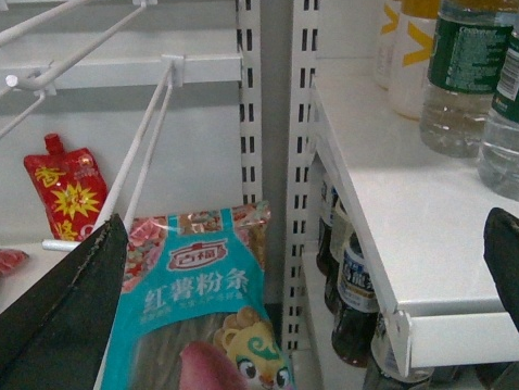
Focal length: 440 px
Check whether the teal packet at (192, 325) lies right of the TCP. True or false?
False
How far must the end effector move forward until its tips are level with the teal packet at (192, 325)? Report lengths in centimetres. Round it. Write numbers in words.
Twenty-two centimetres
